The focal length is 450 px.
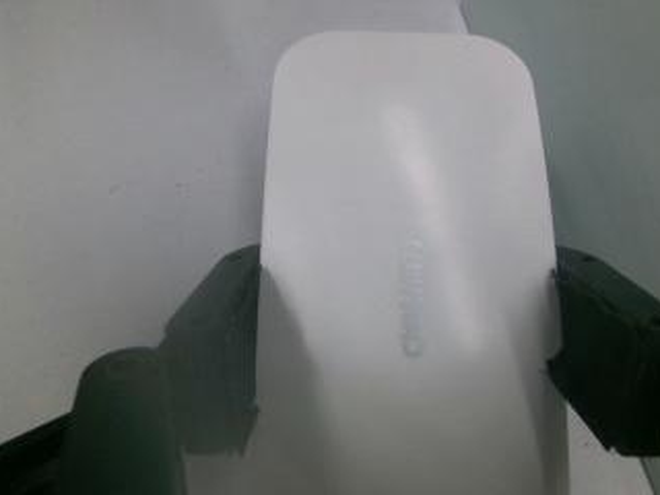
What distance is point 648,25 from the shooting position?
4.35 inches

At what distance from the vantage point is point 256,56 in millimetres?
160

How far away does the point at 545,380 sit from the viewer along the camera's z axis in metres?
0.074

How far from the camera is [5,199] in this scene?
0.455 feet

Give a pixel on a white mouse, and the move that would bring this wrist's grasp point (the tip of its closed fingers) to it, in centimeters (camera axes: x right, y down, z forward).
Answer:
(407, 256), offset (-0.3, -0.7, -3.1)

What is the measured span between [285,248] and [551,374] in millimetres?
52

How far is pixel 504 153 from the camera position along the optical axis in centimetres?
8.4

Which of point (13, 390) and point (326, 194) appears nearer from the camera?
point (326, 194)

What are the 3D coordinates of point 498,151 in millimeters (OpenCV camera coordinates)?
(33, -19, 85)

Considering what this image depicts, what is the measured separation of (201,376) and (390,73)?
0.067m

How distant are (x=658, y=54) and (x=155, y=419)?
0.453 ft

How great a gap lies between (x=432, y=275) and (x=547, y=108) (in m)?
0.095

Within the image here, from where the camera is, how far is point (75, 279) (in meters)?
0.131

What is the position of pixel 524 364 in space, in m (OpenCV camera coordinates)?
(0.034, 0.020, 0.075)

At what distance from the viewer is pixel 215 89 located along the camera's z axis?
0.155 meters

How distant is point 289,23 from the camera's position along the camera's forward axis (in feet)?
0.546

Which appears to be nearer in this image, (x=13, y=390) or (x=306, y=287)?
(x=306, y=287)

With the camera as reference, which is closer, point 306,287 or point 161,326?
point 306,287
